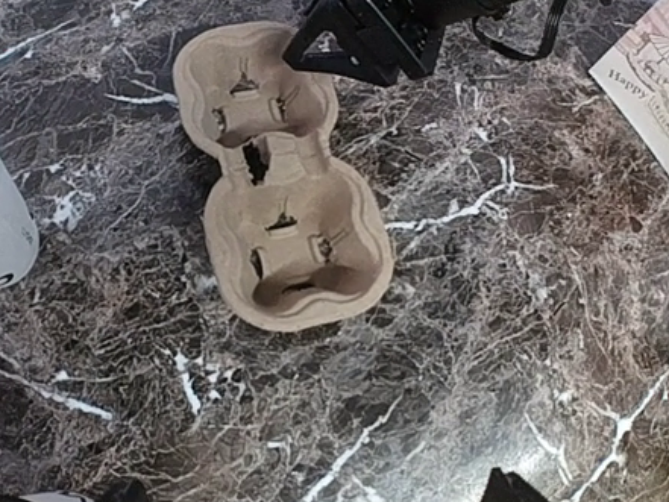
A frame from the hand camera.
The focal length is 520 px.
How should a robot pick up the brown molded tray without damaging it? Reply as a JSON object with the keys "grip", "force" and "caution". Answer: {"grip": "pinch the narrow middle section or a raised rim", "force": "light", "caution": "the material can crush or tear, so avoid squeezing hard or pulling on the cut flaps"}
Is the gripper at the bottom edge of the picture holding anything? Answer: No, the dark tips at the bottom edge have nothing visible between them.
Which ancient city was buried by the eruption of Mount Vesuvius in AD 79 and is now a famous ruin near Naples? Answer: That city was Pompeii.
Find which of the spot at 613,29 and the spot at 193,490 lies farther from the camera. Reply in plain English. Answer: I think the spot at 613,29.
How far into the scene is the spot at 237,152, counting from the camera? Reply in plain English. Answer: 32.0 cm from the camera.
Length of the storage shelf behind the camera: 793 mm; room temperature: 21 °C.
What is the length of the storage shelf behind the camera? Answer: The storage shelf is 793 mm long.
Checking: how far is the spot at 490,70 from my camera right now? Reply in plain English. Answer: Depth: 43.3 cm.
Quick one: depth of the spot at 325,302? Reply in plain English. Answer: Somewhere near 29.6 cm.
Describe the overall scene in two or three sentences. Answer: A dark, marbled surface with white veins fills the view, and a brown two-cup holder lies on it. A black mechanical part reaches in from the top, over one end of the holder. Part of a white rounded object shows at the left edge, and a printed card or paper is partly visible at the upper right.
